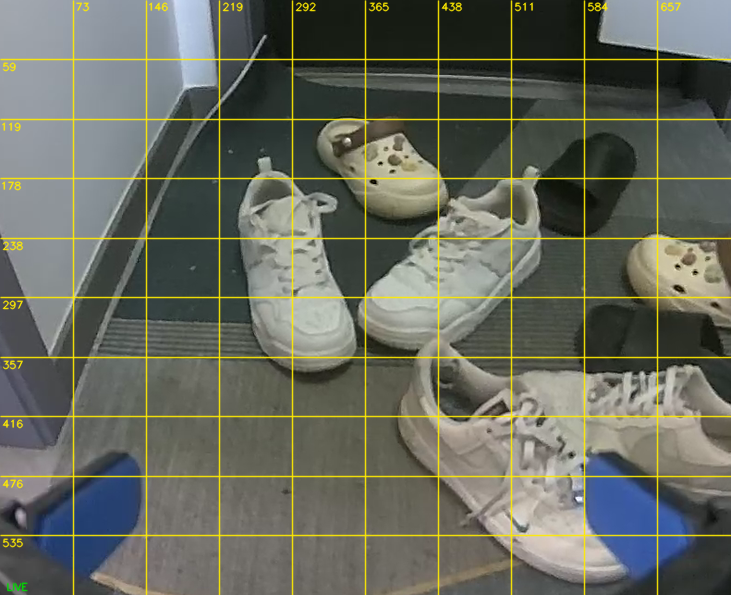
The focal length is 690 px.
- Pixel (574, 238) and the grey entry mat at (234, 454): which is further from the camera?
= pixel (574, 238)
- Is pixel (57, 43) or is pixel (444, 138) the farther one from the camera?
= pixel (444, 138)
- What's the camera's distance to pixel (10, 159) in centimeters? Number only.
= 57.4
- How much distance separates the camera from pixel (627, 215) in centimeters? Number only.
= 97.0
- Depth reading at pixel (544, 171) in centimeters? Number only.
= 105.5
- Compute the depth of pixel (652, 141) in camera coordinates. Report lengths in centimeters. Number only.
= 113.7
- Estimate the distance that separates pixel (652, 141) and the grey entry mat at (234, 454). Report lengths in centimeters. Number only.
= 91.6
